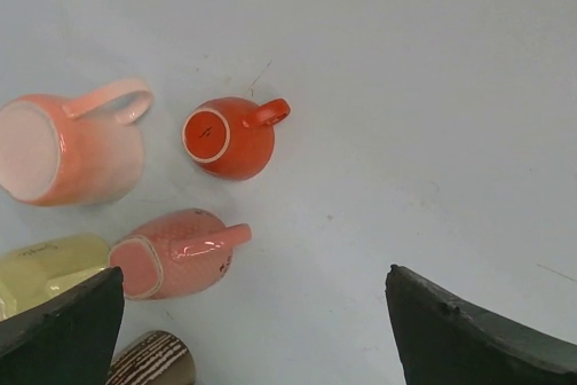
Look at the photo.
(1) Which of the pale pink glossy mug at (x=179, y=253) or the handle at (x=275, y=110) sits with a smaller gap to the image's upper border?
Solution: the handle
(2) For a person standing opposite the camera and facing it, which side of the handle is the brown mug at (x=150, y=379) on from their point of view, left or right?
Solution: right
(3) If a pointer moved straight across the picture from left to right, would it pass the pale pink glossy mug at (x=179, y=253) before the handle?
Solution: yes
(4) To slide the pale pink glossy mug at (x=179, y=253) to the nearest side edge of the photo, which way should it move, right or left?
Solution: left
(5) Measuring sideways from the brown mug at (x=150, y=379), which edge of the frame, right or left, could a ruler reach only in the longest distance?
Solution: right
